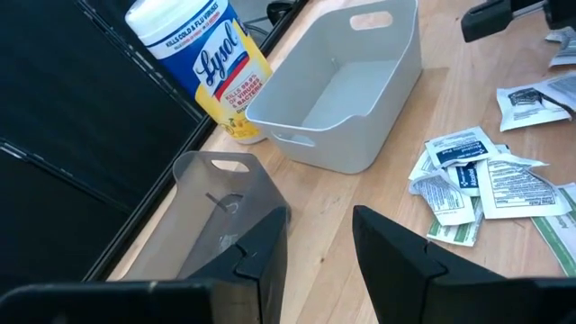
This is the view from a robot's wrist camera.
Q: The gripper must shift which way to line up with the white packet near (518,194), left or right?
A: right
Q: Say whether the green-and-white packet near (556,226) is less than 0.1 m from the pincer tips. Return a boolean.
A: false
Q: How far ahead of the fingertips is the white packet near (518,194), measured along the gripper's pointing direction?
A: 0.098 m
